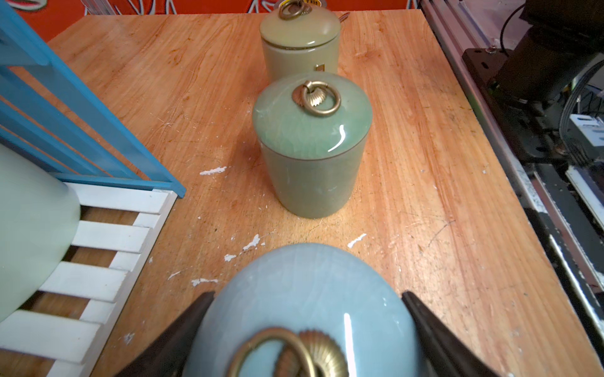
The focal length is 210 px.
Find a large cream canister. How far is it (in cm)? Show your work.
Position in the image: (299, 29)
Edge pixels: (262, 42), (339, 32)
Apparent span = √((339 − 262)² + (42 − 32)²) = 78 px
Actual span ≈ 7.3 cm
Depth = focal length × actual span ÷ apparent span = 210 × 7.3 ÷ 78 = 19.7 cm
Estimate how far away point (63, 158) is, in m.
0.180
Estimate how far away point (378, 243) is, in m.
0.176
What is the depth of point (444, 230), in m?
0.181
